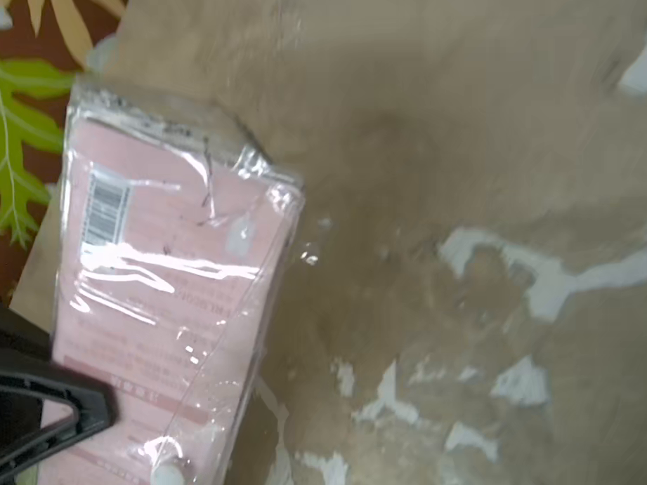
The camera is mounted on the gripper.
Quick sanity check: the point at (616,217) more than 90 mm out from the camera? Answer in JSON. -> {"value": true}
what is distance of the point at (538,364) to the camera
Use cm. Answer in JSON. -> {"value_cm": 15.9}
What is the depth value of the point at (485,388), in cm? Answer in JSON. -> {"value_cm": 16.4}
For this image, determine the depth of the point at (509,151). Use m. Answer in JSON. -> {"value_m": 0.191}
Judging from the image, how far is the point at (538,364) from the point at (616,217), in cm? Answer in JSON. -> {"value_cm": 4.5}
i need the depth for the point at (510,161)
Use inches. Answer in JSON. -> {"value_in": 7.5}
